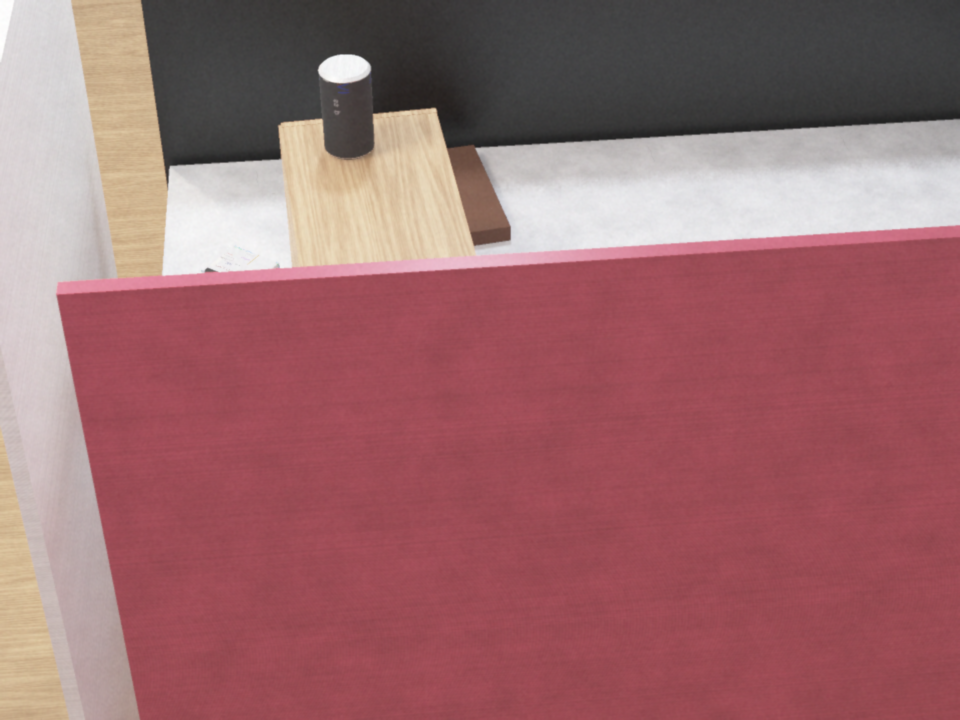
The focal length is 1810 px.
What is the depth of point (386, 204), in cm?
227.6
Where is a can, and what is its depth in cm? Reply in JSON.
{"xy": [347, 107], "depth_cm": 230.1}
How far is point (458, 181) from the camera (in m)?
2.788
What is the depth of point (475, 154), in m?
2.846
